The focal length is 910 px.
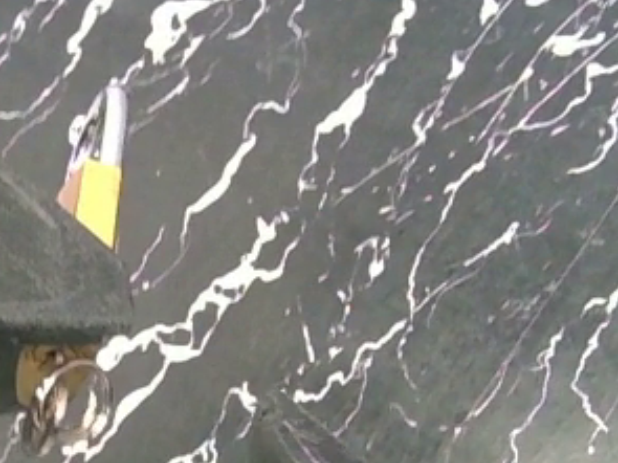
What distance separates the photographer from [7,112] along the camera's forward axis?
1.701 ft

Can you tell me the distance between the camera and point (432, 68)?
45.3cm

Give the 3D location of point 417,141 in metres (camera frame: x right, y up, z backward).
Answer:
(0.047, 0.040, -0.438)

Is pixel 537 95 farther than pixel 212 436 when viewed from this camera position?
Yes

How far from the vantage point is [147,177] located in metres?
0.470

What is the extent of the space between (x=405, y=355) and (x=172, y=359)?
0.347 ft

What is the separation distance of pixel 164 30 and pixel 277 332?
0.646 feet

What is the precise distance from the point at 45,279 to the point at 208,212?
32.0 centimetres

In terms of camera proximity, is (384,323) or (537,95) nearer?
(384,323)

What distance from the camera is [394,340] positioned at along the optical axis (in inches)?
15.67

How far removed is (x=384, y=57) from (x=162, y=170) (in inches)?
4.81

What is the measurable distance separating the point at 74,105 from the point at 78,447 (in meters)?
0.198

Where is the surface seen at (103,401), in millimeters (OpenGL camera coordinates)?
(-97, -80, -419)

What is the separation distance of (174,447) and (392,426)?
0.316ft

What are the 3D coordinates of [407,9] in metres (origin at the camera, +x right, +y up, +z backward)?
(0.045, 0.108, -0.472)

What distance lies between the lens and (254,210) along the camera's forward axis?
1.457 ft

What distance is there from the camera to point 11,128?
512 mm

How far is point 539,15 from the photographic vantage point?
0.450 m

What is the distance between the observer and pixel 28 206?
13.3cm

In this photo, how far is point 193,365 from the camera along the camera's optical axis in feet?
1.365

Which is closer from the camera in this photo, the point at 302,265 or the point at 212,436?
the point at 212,436
